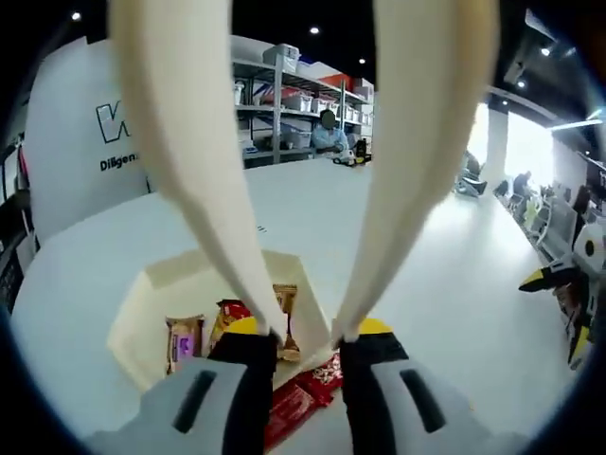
1. How far away from the viewer does the cream container near [156, 303] sit?
Somewhere near 0.161m.
2. How far off is the spot at pixel [329, 98] from whoever took this picture?
I'd say 3.022m.
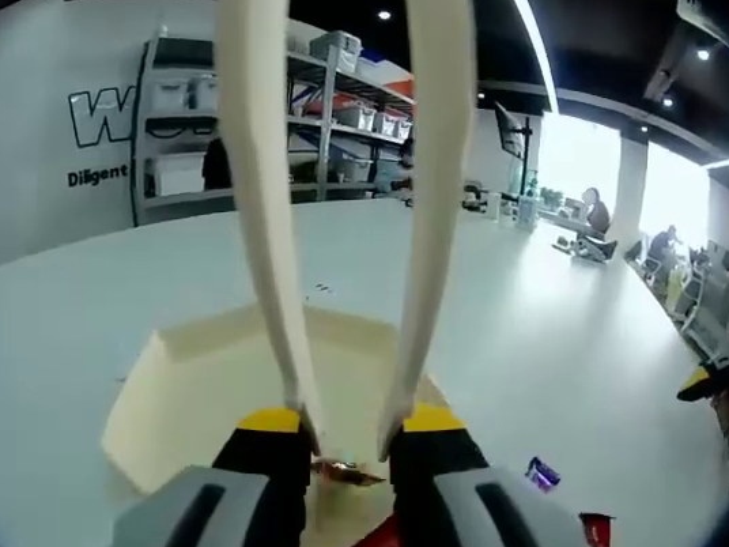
3. How far away from the viewer does the spot at pixel [129, 433] sit?
Somewhere near 0.094m.
4. How far off is the shallow cream container near [180, 387] from whoever took this picture?
I'd say 0.159m.
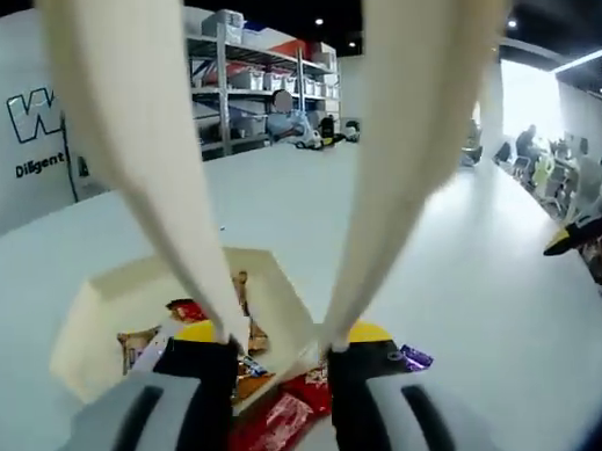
5. How far away from the viewer does the white bench near [462, 283] sit?
Somewhere near 0.221m.
6. How far off is the spot at pixel [195, 62] from whoever took this picture?
I'd say 2.197m.
